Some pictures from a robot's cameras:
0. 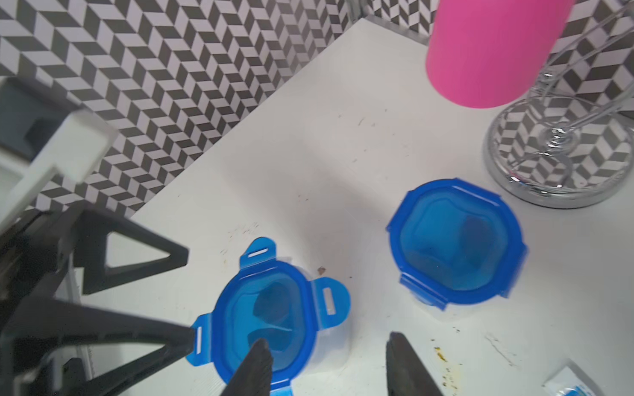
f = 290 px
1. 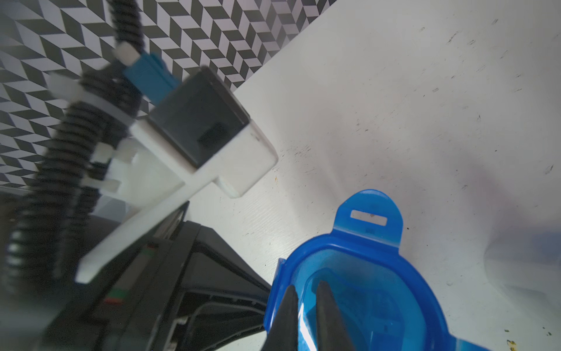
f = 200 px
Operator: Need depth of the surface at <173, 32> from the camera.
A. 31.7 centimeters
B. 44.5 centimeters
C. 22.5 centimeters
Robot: A.
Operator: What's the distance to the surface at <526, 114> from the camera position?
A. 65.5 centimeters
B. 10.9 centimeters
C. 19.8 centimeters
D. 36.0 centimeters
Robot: C.
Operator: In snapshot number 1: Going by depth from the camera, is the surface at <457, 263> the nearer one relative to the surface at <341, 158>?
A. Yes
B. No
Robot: A.
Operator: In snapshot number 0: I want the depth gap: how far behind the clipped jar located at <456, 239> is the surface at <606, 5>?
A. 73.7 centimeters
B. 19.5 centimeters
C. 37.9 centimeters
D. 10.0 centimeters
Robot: D.
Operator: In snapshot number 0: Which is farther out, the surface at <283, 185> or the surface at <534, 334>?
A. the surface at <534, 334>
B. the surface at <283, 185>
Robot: B.
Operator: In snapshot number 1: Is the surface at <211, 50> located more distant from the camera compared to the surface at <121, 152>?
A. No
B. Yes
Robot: B.
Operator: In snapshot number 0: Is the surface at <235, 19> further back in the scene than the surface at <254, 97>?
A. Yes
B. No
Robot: B.
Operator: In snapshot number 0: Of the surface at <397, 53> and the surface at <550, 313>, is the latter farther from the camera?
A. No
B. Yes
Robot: A.
